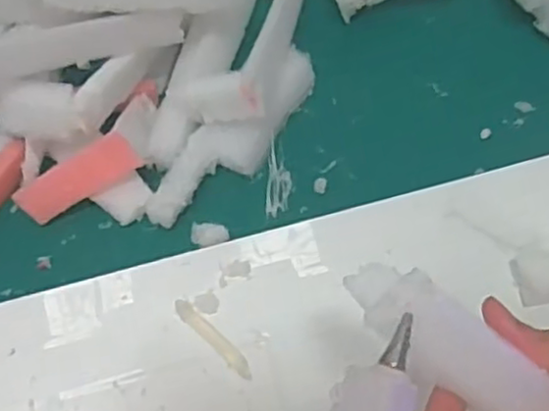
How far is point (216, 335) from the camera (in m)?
0.41
